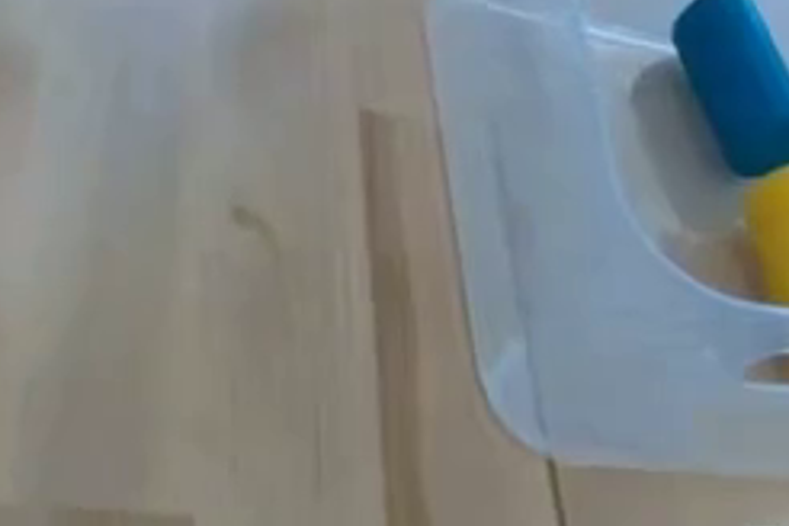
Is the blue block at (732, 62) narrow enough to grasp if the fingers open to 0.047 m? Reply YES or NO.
YES
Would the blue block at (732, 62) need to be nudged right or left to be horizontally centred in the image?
left
